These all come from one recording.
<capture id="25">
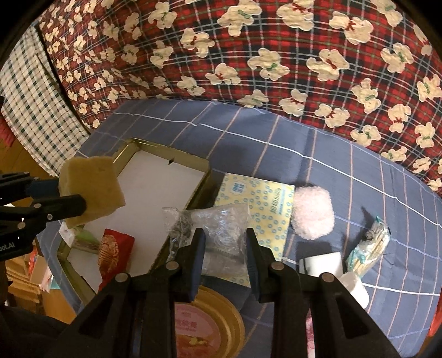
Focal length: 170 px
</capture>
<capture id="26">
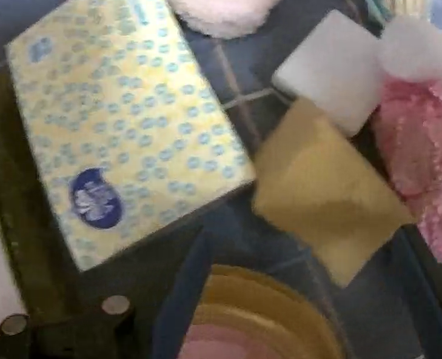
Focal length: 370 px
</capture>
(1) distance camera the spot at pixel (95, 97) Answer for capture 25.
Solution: 53.3 centimetres
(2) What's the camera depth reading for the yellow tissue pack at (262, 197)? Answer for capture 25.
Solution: 19.3 centimetres
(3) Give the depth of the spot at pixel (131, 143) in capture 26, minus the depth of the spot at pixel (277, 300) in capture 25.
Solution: 9.8 centimetres
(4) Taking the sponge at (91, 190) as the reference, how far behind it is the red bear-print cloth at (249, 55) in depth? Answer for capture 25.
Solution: 11.7 centimetres
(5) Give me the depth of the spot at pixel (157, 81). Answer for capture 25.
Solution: 37.4 centimetres
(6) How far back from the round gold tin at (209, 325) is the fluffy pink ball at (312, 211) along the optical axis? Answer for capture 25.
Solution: 6.4 centimetres
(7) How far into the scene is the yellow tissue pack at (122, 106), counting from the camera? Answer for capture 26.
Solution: 15.7 centimetres
